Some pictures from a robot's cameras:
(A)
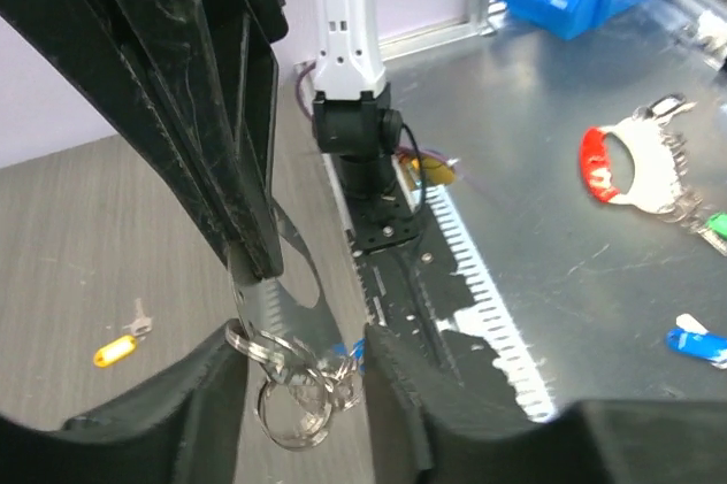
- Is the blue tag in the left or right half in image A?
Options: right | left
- right
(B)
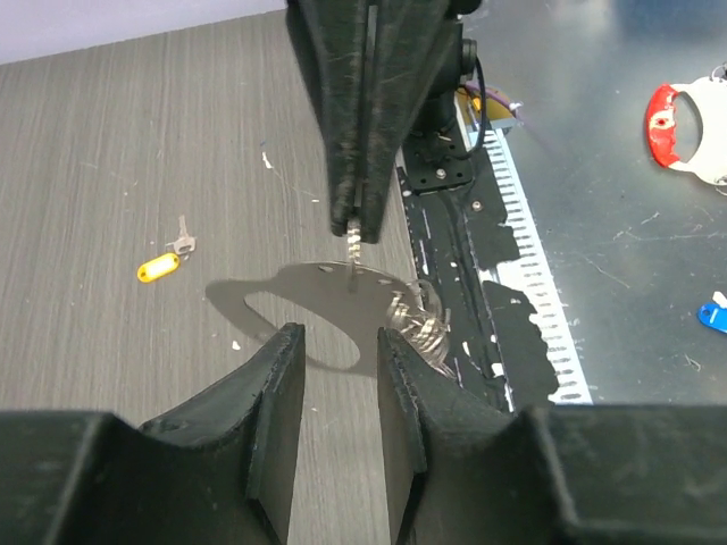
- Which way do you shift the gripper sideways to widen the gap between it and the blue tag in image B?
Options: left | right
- left
